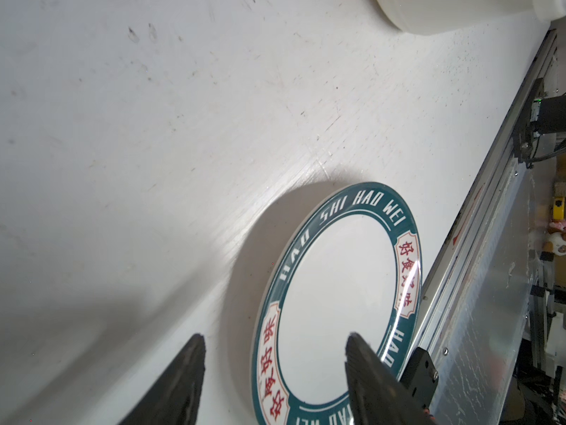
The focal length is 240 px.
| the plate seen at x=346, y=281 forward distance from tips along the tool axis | 73 mm |
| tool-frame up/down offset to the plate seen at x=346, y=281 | 37 mm down |
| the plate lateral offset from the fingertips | 54 mm right |
